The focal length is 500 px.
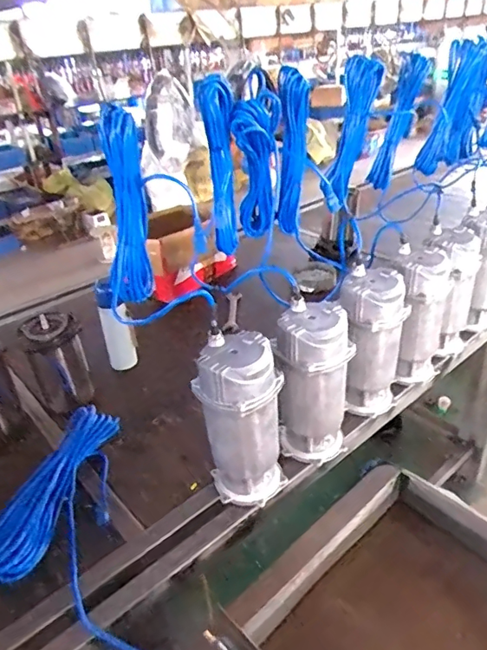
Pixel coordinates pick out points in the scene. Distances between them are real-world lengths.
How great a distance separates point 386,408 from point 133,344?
64.0 cm

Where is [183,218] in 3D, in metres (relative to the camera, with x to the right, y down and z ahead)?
(-0.230, -0.406, 1.920)

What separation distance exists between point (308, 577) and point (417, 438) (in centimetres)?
157.1

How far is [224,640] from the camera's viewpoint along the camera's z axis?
68.0cm

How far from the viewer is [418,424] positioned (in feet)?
7.428

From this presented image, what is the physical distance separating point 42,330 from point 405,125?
3.596 feet

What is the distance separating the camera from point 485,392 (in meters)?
1.772

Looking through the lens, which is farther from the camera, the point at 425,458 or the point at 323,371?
the point at 425,458

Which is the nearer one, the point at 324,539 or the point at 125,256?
the point at 324,539

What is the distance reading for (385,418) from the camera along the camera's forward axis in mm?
1120

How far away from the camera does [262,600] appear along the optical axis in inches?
30.46

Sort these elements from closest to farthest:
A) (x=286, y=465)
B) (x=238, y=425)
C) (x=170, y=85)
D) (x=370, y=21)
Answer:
(x=238, y=425) < (x=170, y=85) < (x=286, y=465) < (x=370, y=21)

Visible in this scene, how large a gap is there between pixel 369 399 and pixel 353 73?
2.584 ft

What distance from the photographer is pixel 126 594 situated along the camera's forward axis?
2.584ft

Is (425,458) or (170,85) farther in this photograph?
(425,458)

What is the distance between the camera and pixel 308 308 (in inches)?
36.21

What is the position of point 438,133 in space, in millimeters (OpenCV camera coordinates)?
(605, -594, 1553)

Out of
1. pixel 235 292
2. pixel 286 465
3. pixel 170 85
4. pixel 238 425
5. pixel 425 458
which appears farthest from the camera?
pixel 425 458

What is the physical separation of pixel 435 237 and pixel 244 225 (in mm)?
452

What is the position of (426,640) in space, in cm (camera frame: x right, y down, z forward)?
(33.9, 58.3, 92.9)

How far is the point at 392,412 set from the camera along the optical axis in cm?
113.0

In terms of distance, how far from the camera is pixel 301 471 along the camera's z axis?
3.205 feet

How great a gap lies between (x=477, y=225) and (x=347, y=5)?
61.1 centimetres
